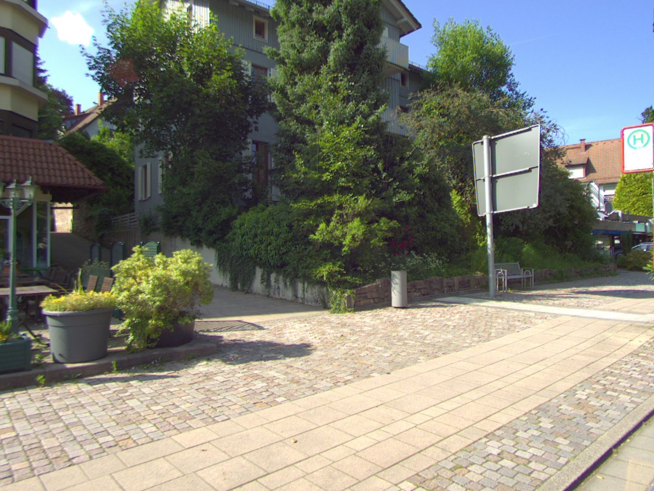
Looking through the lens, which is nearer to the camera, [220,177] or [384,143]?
[220,177]

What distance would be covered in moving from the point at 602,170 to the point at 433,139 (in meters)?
53.0

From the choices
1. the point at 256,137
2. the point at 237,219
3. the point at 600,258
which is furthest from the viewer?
the point at 600,258

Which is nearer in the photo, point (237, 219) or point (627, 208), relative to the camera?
point (237, 219)

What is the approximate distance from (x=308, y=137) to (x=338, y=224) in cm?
352

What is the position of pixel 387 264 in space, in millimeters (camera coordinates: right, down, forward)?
(1602, 469, 12220)

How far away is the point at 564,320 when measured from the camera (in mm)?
8331

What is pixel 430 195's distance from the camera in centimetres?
1443

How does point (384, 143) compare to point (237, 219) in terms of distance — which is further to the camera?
point (384, 143)

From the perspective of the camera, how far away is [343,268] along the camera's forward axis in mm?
10741

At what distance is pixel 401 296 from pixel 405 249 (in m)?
2.86

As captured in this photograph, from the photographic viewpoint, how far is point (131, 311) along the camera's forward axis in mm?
5916

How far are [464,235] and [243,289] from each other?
7.89 metres

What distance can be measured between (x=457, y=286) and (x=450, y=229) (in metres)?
2.12

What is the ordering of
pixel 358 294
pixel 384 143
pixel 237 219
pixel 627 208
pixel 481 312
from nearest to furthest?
1. pixel 481 312
2. pixel 358 294
3. pixel 237 219
4. pixel 384 143
5. pixel 627 208

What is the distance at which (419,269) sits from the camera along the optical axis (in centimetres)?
1234

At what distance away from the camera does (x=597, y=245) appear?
20792 mm

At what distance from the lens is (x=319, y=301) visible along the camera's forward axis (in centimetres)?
1061

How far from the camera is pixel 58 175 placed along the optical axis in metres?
13.1

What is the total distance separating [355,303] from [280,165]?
5712 millimetres

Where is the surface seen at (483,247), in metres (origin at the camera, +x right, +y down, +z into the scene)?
(5.26, 0.05, 15.55)

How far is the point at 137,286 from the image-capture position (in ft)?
18.8

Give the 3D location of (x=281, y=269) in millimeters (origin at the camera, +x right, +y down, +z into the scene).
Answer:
(-1173, 582, 11642)
